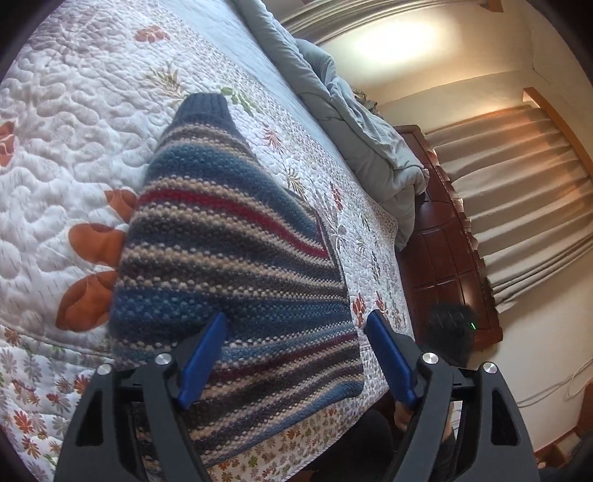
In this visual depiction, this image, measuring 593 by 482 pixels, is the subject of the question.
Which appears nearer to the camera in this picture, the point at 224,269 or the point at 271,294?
the point at 224,269

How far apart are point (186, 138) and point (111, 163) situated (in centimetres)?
7.1

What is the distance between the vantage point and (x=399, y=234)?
1.223 m

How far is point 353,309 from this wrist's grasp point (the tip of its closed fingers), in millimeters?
340

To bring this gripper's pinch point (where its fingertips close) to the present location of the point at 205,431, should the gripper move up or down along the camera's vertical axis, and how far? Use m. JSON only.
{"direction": "down", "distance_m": 0.048}

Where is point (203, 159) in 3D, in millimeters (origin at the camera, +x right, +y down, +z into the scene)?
(-54, -54, 118)

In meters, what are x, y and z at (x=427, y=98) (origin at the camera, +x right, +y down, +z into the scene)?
(1.333, -1.554, 1.617)

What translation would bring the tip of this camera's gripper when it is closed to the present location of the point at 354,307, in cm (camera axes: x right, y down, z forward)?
(11.8, 8.0, 31.2)

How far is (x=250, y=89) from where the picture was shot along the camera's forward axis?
0.433m

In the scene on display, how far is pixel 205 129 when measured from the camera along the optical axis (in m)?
0.127

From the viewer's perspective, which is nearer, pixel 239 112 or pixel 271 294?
pixel 271 294

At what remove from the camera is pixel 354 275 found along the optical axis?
503mm

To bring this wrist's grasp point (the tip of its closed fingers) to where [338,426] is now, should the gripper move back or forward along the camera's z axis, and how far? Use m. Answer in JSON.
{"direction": "forward", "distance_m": 0.142}

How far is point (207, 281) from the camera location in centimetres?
10.6

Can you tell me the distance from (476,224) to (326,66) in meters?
1.297

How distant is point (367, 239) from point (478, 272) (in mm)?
926

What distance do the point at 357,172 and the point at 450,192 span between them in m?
0.844

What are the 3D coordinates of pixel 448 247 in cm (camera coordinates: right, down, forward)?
(94.9, -2.3, 118.2)

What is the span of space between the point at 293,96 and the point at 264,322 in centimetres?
89.2

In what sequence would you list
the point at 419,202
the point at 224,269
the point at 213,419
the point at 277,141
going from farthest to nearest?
the point at 419,202, the point at 277,141, the point at 224,269, the point at 213,419

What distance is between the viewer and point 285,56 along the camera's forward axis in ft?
2.311

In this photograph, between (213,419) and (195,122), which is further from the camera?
(195,122)

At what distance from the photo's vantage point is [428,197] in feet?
4.440

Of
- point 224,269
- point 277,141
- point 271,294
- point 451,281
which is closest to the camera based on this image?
point 224,269

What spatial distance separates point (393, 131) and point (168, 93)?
4.187 ft

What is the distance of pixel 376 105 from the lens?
1877 millimetres

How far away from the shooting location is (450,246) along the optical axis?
1181 mm
